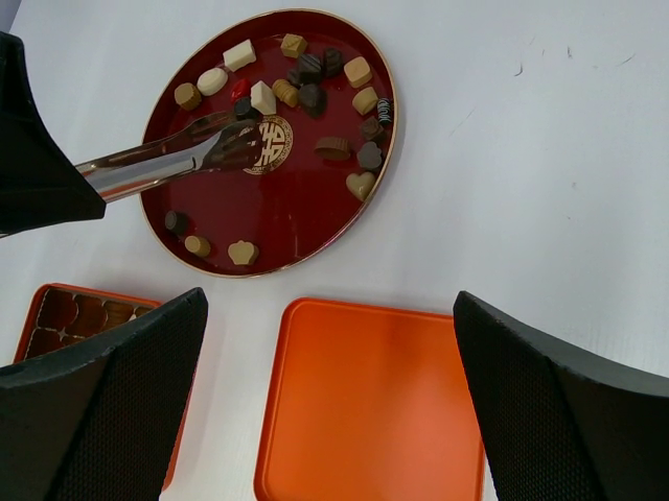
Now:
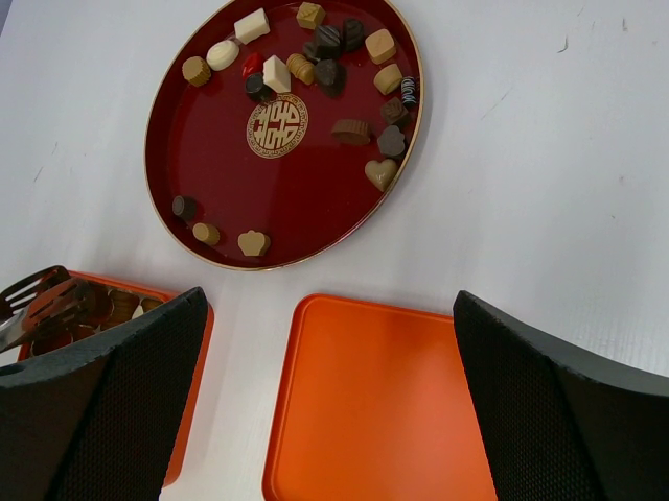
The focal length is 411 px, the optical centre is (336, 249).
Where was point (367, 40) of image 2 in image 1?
[345, 66]
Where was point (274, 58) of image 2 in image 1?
[260, 84]
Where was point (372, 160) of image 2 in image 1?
[352, 173]
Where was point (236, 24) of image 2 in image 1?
[225, 54]
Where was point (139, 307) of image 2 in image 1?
[133, 315]
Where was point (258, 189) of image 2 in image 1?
[247, 203]
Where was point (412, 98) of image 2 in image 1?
[387, 117]
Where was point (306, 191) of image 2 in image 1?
[292, 203]
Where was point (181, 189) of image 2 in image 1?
[173, 205]
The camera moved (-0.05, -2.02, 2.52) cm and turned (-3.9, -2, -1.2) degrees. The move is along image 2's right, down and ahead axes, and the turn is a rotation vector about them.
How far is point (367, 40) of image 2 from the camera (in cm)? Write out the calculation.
Same point in image 1: (345, 66)
Lens distortion: small
With the camera's turn undone = (345, 66) rotated by (3.9, 2, 1.2) degrees = (364, 31)
Shift in y = 31 - 40 = -9 px, too small to triangulate
Estimated depth ~ 37.7 cm
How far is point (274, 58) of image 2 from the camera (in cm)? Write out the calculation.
Same point in image 1: (260, 84)
Lens distortion: small
With the camera's turn undone = (260, 84) rotated by (3.9, 2, 1.2) degrees = (277, 50)
Shift in y = 50 - 58 = -8 px, too small to triangulate
Estimated depth ~ 39.4 cm
